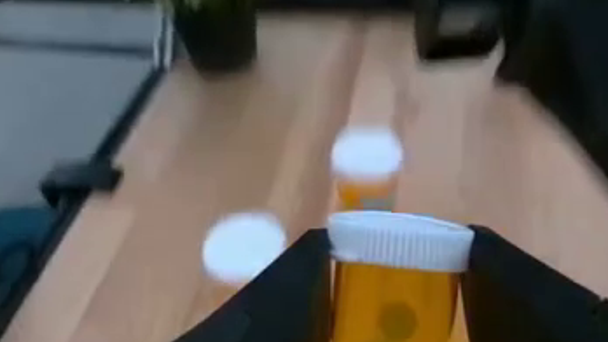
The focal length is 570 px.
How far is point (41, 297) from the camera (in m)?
0.368
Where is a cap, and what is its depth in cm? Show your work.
Location: (367, 156)
Edge pixels: (332, 153), (402, 153)
Apparent size = 402 − 332 = 70 px
Real size ≈ 4.4 cm
Distance from the camera = focal length × real size ÷ apparent size = 570 × 4.4 ÷ 70 = 35.8 cm
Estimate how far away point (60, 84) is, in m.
1.991
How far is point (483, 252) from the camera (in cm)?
9.3
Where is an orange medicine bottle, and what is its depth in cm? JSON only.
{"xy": [399, 252], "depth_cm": 9.4}
